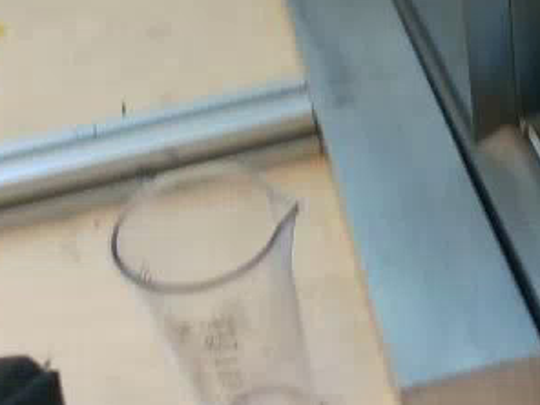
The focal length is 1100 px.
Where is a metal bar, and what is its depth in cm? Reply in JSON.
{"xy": [44, 170], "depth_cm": 49.7}
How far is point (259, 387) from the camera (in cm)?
36.3
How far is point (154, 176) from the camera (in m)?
0.510
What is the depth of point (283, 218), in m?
0.336
